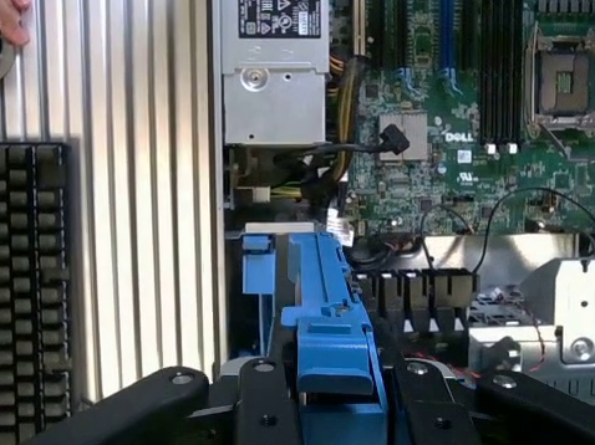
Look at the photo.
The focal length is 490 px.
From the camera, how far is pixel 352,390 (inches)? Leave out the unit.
4.4
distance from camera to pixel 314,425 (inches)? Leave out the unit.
4.5
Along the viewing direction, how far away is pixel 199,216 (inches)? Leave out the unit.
18.7
